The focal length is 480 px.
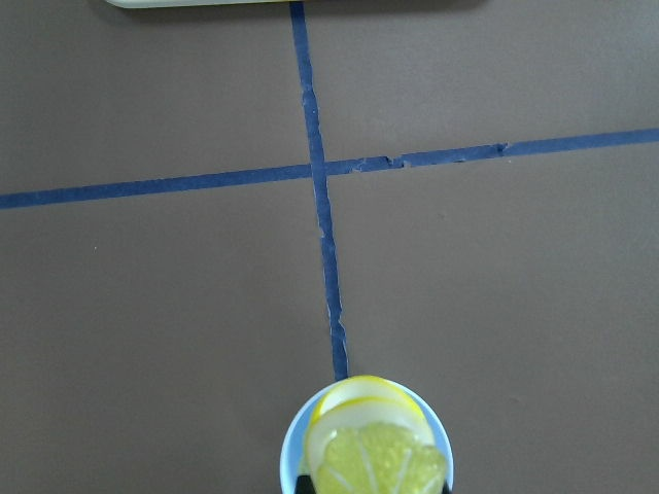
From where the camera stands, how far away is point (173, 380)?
11.85 inches

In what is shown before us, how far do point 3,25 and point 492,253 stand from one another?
384mm

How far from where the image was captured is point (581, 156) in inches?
13.24

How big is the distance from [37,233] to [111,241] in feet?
0.162

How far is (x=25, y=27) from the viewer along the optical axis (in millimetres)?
342

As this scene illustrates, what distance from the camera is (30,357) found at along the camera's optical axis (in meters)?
0.301

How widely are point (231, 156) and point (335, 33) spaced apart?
0.395 ft

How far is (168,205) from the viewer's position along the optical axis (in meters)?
0.322

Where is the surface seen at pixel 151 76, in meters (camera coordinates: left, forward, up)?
(0.127, 0.338, 0.120)

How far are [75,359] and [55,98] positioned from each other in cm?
18.1

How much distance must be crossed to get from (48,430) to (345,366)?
7.38 inches

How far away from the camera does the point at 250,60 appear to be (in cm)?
34.3

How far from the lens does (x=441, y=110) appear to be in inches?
13.38

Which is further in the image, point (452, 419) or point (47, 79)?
point (47, 79)

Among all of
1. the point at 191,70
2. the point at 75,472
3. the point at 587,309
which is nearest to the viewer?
the point at 75,472

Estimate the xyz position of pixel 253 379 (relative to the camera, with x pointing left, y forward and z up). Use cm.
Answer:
(4.9, 30.2, -8.5)

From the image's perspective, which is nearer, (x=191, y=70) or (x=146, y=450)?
(x=146, y=450)

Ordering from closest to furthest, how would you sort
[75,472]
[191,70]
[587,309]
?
[75,472] < [587,309] < [191,70]

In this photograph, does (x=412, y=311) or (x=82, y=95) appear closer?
(x=412, y=311)

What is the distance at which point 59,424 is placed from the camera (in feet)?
0.964

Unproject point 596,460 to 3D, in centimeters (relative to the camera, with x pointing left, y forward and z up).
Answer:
(-16.7, 29.8, -13.5)

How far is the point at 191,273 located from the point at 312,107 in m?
0.143

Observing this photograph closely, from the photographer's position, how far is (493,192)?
329 mm
